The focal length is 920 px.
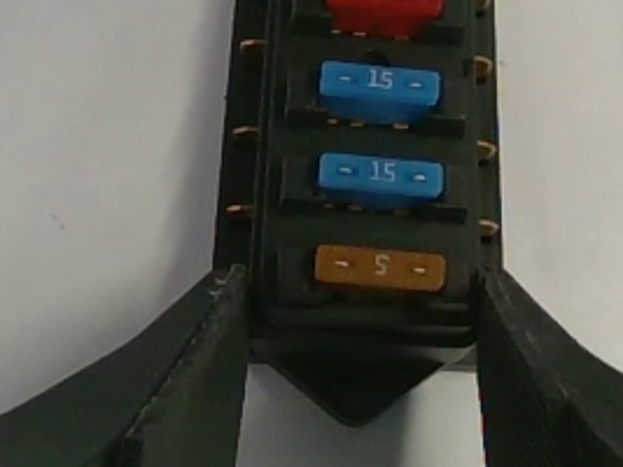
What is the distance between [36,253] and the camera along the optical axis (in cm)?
16.9

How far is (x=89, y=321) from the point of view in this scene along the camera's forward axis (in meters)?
0.17

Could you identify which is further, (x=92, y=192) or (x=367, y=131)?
(x=92, y=192)

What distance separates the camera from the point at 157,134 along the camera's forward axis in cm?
17.7

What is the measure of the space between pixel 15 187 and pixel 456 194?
0.08 m

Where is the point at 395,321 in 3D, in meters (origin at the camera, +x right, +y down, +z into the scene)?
(0.013, 0.013, 0.138)

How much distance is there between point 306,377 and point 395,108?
0.05 metres

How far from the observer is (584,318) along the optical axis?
17.2cm

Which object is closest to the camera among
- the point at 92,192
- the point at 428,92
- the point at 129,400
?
the point at 129,400

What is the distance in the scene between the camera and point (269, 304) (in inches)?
5.47

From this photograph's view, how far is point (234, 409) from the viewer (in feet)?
0.43

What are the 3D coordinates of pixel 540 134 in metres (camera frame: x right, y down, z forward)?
(0.046, -0.020, 0.182)

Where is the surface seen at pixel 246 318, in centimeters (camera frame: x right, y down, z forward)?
(-1.0, 1.3, 14.0)

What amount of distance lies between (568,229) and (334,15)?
6.4cm

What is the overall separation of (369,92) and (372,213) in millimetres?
19

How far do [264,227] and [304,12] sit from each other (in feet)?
0.12

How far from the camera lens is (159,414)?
0.09 m

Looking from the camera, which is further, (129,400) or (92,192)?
(92,192)

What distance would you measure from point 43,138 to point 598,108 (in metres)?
0.11

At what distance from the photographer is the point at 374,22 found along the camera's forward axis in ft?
0.49

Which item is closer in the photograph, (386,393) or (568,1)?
(386,393)

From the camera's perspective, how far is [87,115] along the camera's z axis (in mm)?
177

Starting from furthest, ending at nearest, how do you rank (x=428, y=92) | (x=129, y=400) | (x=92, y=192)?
(x=92, y=192) > (x=428, y=92) > (x=129, y=400)
